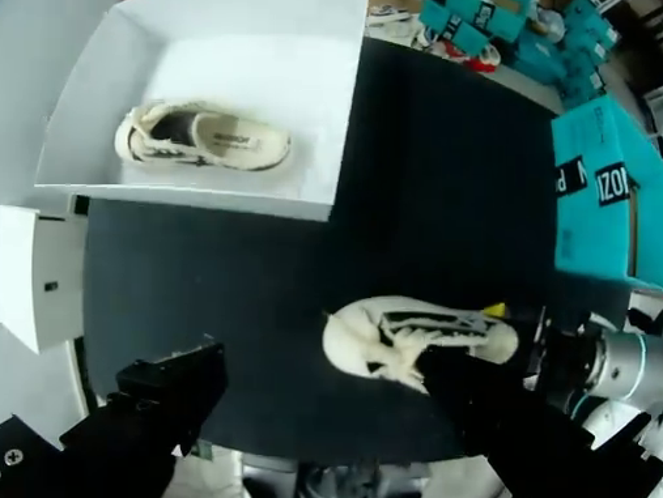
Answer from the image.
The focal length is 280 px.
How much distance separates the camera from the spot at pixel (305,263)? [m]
0.340 metres
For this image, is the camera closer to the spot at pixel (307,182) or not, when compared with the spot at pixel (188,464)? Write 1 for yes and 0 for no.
1
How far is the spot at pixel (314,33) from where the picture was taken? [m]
0.325 metres
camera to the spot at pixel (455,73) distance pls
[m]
0.350 metres
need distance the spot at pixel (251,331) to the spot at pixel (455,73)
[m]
0.498 metres
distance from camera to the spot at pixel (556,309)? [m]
0.362 metres
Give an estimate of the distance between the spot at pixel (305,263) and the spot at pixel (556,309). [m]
0.442 metres
